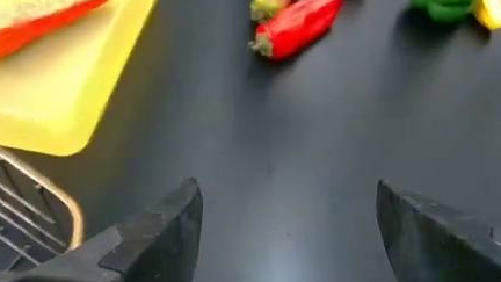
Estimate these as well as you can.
Operator: Which horizontal and vertical shift centers the end effector on the carrot near <28, 14>?
Robot: 227 millimetres to the left, then 37 millimetres up
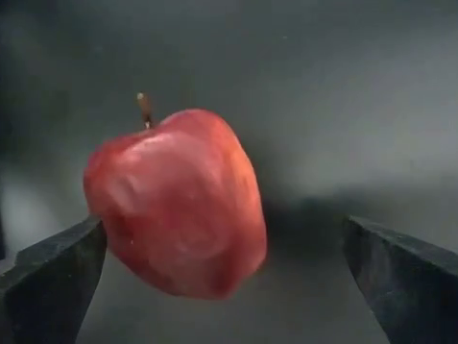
Operator: Which horizontal and vertical shift centers the end effector on the red apple near <175, 206>?
Robot: 18 millimetres to the left, then 6 millimetres up
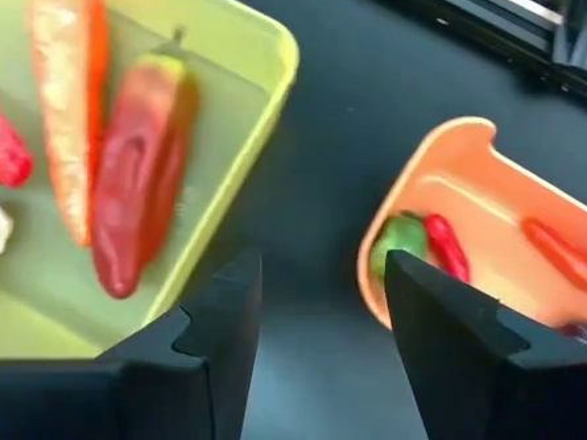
Operator: Which horizontal and vertical shift centers the end effector on the tray near <268, 57>?
Robot: 24 millimetres to the left, then 47 millimetres up
